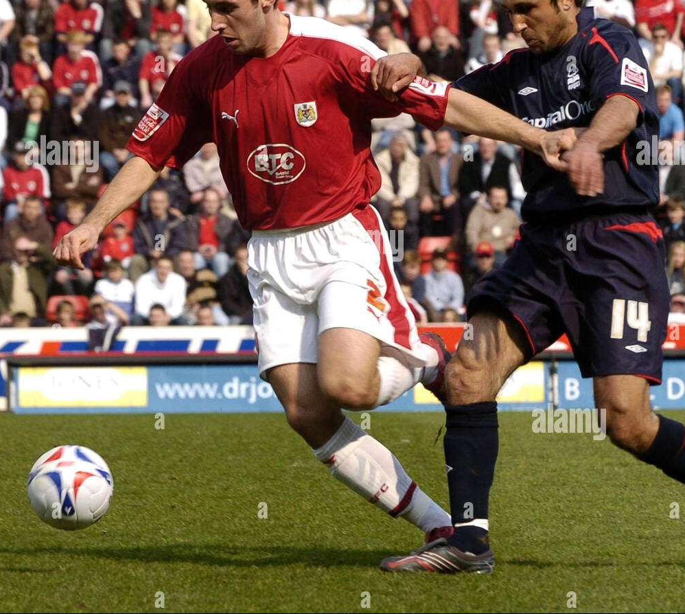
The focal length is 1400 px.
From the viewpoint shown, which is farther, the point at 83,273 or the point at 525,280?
the point at 83,273

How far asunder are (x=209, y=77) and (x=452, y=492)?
1921mm

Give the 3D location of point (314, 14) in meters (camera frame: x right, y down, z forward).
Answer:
(-0.35, -3.58, 17.09)

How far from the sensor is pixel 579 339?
17.7ft

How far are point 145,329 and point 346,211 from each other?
9.06 meters

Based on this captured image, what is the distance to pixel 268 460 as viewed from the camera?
921 cm

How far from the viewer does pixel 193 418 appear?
41.8 ft

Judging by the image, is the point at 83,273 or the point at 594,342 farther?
the point at 83,273

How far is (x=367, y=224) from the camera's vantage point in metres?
5.67

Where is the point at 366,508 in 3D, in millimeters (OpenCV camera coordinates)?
(119, 1010, 7047)

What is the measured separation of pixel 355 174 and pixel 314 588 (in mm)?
1661

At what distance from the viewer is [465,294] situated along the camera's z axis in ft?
48.9

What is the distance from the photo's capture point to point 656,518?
661cm

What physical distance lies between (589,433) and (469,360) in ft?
19.4

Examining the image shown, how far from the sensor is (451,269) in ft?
50.1

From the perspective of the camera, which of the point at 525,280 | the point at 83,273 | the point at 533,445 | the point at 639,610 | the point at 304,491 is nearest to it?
the point at 639,610

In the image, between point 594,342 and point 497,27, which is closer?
point 594,342

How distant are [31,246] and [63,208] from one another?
62cm

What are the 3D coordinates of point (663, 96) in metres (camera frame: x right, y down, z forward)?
(3.61, -2.37, 15.65)

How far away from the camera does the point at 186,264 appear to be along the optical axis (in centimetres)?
1535

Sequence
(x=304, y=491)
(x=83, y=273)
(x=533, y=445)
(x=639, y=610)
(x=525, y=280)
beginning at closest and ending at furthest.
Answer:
1. (x=639, y=610)
2. (x=525, y=280)
3. (x=304, y=491)
4. (x=533, y=445)
5. (x=83, y=273)

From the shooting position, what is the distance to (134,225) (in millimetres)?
15924

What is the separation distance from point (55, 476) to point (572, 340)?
2.14 meters
